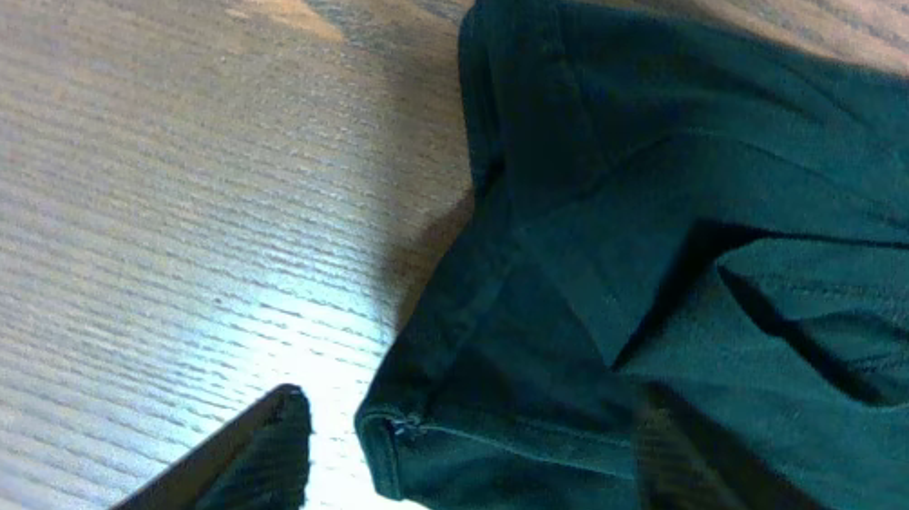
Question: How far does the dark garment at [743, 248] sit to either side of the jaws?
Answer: 8.2 centimetres to the right

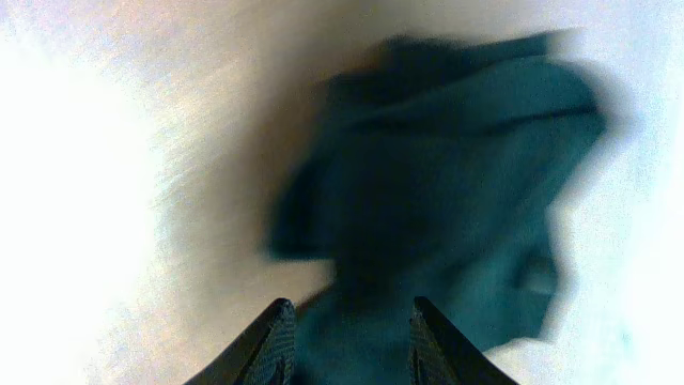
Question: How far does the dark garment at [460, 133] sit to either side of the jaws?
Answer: 5.5 centimetres to the right

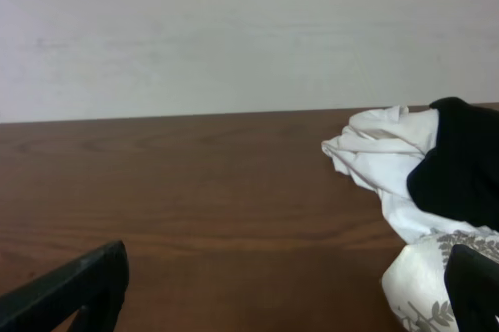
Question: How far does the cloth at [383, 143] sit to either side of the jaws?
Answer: 11.3 centimetres to the right

